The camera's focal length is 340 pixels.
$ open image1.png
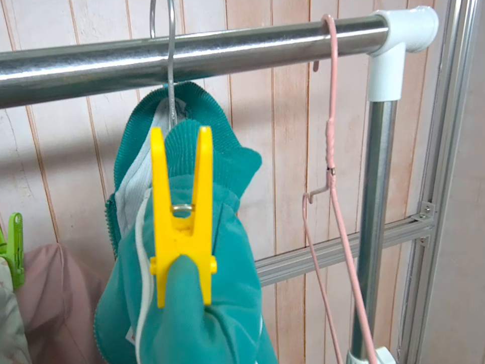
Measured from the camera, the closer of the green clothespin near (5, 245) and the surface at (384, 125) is the green clothespin near (5, 245).
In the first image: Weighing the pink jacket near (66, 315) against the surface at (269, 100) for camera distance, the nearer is the pink jacket near (66, 315).
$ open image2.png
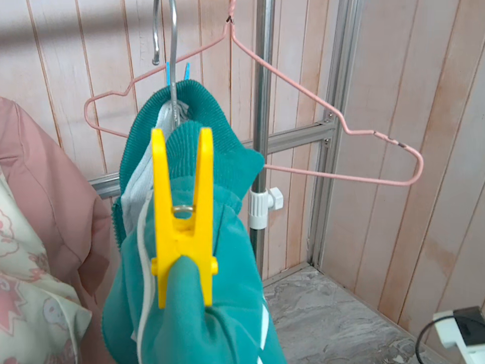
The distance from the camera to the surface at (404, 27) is 73.5 cm.
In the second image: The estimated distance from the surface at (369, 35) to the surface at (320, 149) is 25.8 cm.
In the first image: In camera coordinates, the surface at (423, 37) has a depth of 26.9 cm.
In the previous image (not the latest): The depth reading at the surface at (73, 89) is 15.5 cm.
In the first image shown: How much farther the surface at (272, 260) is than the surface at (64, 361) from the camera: 33.6 cm.
